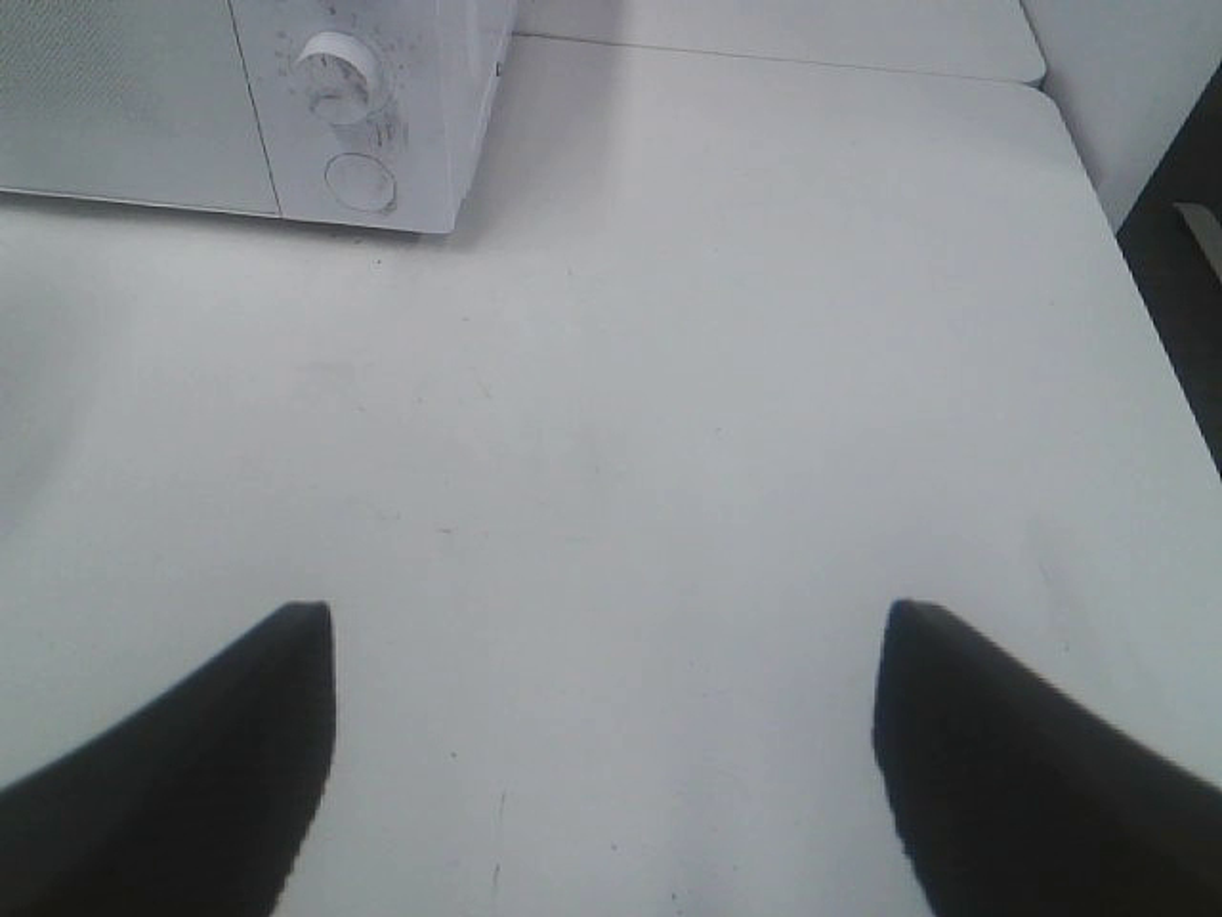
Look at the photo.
What's the range from the camera to the round button seen at (358, 180) (centimetres)? -> 49
Grasp planning: width of the round button seen at (358, 180) (centimetres)? -> 4
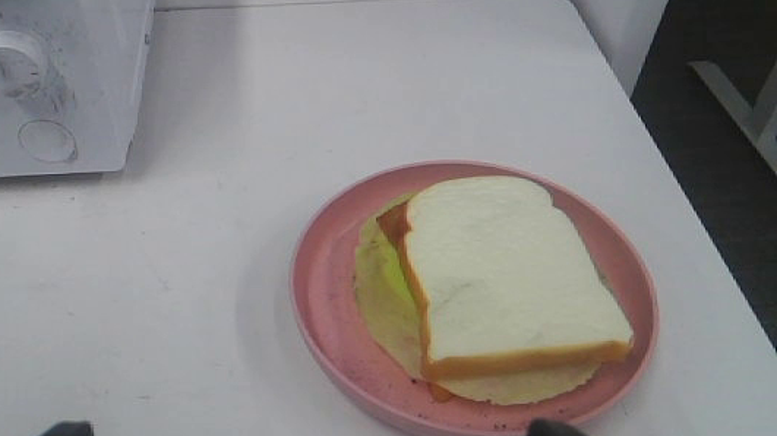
What's the range from the camera to the white sliced-bread sandwich (centimetres)? -> 40
Grasp planning: width of the white sliced-bread sandwich (centimetres)? -> 10
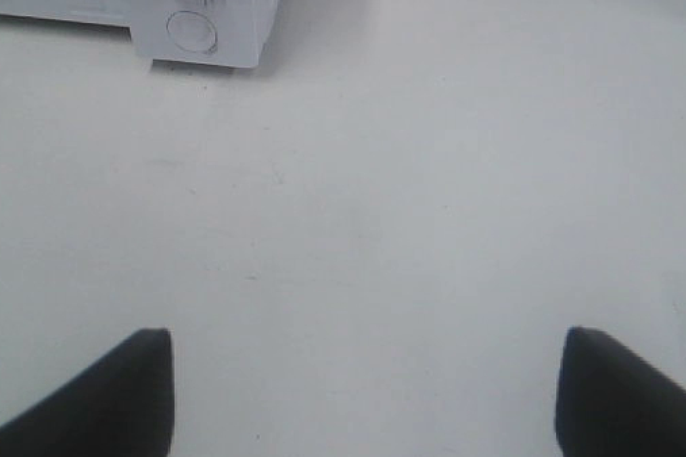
What's the range from the camera to the round button seen at (190, 30) (centimetres)? -> 49
